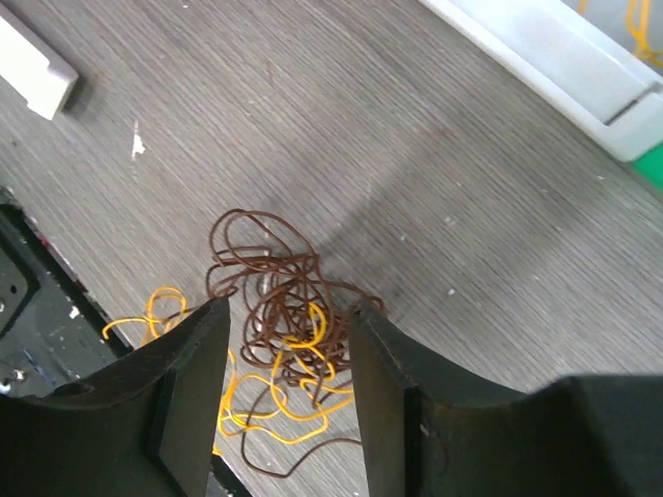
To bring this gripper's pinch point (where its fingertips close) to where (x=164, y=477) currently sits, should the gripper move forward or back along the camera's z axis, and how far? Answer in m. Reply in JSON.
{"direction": "back", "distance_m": 0.075}

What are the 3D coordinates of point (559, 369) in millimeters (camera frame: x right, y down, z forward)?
(103, 55, 210)

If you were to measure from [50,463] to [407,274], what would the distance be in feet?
0.631

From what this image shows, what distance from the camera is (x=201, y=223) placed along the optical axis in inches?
10.08

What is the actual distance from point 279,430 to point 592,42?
23.2 cm

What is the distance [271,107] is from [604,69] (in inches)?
5.77

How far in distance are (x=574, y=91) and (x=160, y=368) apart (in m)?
0.165

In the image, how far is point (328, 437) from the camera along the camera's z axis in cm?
24.7

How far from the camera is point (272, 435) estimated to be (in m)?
0.257

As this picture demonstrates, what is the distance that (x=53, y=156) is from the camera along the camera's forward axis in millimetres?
283

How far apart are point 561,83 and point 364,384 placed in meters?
0.131

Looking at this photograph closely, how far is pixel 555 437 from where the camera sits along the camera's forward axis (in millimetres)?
39

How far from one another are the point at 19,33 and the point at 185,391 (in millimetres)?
282

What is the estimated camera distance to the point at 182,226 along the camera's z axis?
0.260m

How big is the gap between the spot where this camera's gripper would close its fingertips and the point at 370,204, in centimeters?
9.5

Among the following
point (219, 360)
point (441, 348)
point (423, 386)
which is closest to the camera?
point (423, 386)

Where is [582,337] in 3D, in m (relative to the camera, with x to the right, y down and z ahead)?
(0.111, 0.039, 0.206)

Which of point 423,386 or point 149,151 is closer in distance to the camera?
point 423,386

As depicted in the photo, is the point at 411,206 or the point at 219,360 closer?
the point at 219,360

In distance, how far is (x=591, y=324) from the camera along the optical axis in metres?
0.204

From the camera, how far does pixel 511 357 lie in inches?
8.48

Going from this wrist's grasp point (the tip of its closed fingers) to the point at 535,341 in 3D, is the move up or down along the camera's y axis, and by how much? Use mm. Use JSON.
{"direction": "down", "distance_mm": 23}

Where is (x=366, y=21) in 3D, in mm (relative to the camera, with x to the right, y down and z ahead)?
(16, -109, 217)

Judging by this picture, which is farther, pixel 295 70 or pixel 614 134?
pixel 295 70

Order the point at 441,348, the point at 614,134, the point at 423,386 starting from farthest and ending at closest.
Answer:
the point at 441,348 > the point at 614,134 > the point at 423,386

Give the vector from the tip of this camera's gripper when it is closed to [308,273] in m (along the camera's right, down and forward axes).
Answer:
(0.003, -0.006, 0.088)

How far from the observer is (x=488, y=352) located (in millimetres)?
218
